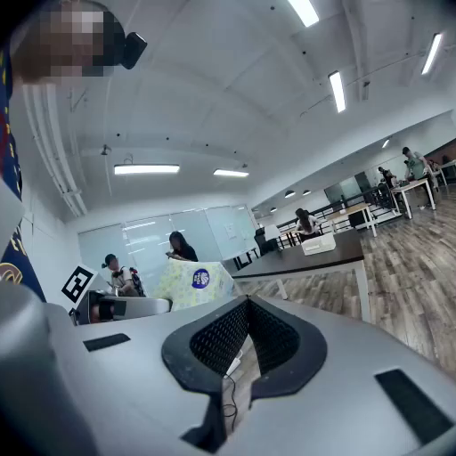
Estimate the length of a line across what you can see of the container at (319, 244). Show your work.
Real size ≈ 24.4 cm
Edges: (303, 249), (334, 240)
Size in the image = √((334 − 303)² + (249 − 240)²) = 32 px
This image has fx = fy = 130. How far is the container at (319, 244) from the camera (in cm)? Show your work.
Distance from the camera = focal length × real size ÷ size in the image = 130 × 24.4 ÷ 32 = 99.1 cm
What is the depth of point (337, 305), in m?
1.203
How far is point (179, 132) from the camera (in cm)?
231.8
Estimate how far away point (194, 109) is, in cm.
199.4
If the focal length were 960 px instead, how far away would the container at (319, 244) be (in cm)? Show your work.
Distance from the camera = focal length × real size ÷ size in the image = 960 × 24.4 ÷ 32 = 732.0 cm
